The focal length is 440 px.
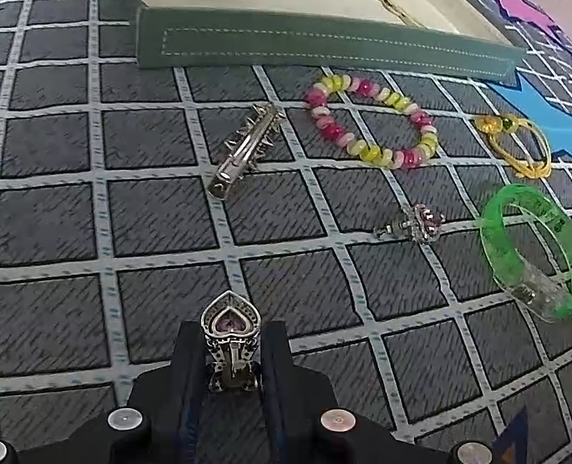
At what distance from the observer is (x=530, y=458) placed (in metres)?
0.142

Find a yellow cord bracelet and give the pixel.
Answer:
[517,144]

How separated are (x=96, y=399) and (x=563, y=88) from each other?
1.546 feet

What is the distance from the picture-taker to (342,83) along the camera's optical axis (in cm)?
22.6

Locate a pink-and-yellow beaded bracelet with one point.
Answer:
[366,119]

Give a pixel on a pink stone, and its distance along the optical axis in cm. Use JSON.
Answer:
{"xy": [416, 226], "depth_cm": 17.9}

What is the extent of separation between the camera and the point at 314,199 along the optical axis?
18.2 centimetres

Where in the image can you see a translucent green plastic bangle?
(535, 252)

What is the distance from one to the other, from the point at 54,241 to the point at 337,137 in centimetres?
13.2

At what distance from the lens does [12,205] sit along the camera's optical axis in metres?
0.140

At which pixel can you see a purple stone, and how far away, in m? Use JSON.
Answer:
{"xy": [232, 322], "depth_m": 0.133}

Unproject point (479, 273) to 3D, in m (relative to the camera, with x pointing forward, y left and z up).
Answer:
(0.187, -0.088, -0.019)

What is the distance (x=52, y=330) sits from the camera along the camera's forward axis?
4.76 inches

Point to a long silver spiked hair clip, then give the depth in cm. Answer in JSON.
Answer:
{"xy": [244, 155], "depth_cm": 17.6}

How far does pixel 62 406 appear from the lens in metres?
0.109

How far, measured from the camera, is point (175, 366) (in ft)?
0.317

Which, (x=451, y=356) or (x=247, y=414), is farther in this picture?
(x=451, y=356)

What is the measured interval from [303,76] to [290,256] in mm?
117

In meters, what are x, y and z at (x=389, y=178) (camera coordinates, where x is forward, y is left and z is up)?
(0.204, -0.049, 0.025)

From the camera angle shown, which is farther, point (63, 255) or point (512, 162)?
point (512, 162)

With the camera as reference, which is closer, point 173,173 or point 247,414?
point 247,414

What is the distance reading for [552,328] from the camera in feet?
0.604

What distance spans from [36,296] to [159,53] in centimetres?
13.0
